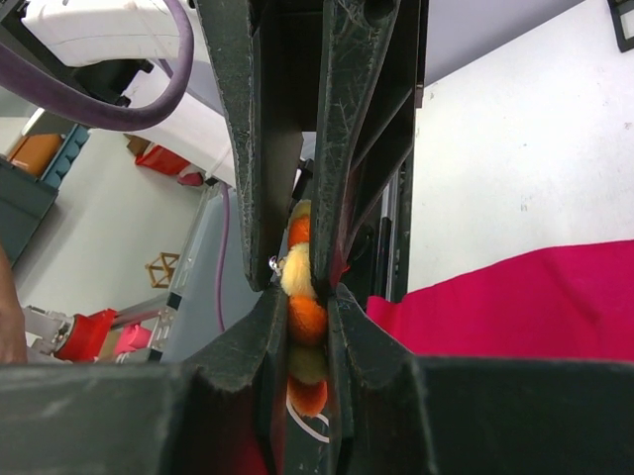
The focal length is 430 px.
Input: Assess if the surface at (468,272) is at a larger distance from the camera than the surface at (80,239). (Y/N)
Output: N
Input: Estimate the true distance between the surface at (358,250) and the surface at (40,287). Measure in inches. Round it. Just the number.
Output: 79
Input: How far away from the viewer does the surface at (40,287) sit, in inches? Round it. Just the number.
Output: 80
